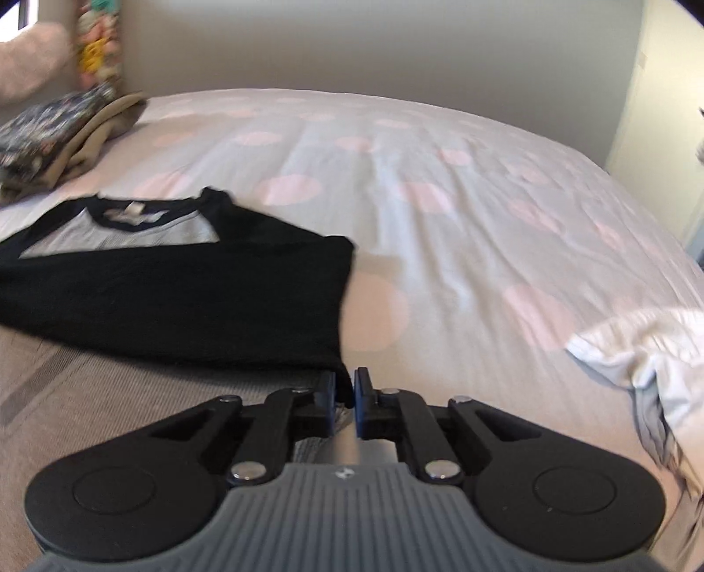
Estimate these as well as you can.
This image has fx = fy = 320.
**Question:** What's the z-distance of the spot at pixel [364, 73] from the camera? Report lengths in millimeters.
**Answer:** about 1362 millimeters

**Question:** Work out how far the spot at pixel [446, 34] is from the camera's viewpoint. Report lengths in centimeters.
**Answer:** about 119 centimeters

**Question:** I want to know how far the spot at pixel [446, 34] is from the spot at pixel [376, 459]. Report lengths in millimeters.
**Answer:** about 1785 millimeters

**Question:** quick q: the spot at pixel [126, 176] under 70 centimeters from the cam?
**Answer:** yes

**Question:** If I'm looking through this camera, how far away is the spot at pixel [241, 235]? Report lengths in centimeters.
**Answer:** about 26 centimeters

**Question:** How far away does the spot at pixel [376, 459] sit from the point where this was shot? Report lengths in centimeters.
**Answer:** about 15 centimeters

